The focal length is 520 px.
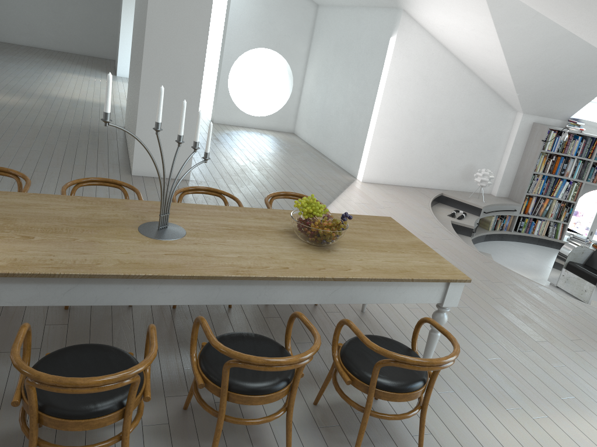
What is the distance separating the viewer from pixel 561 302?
5113 mm

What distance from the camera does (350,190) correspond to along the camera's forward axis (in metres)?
7.60

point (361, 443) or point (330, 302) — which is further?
point (330, 302)

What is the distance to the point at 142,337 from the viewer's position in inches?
129

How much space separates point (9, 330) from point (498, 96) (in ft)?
25.5

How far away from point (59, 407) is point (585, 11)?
4916mm

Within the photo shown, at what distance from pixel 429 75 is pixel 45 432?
7057 millimetres

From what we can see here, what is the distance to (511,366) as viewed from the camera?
3.80 m

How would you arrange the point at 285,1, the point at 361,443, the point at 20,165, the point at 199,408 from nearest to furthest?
the point at 361,443, the point at 199,408, the point at 20,165, the point at 285,1

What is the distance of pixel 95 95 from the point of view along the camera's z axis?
427 inches

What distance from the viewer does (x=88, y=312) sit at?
135 inches

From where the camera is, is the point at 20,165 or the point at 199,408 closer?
the point at 199,408

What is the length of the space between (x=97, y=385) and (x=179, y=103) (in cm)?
483

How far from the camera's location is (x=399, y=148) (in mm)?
8198

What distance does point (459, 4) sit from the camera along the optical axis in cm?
601

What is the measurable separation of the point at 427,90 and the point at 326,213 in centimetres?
539

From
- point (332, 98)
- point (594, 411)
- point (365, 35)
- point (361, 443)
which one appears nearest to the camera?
point (361, 443)

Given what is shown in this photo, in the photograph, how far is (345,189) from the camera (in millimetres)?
7577

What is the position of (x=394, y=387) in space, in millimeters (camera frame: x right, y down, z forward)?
(467, 872, 2501)

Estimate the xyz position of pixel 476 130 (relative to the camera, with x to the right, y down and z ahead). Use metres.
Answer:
(2.95, -1.29, 8.56)

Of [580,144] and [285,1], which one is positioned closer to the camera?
[580,144]

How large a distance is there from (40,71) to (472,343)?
1200cm

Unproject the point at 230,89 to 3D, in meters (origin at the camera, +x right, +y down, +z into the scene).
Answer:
(-1.88, -3.29, 14.31)
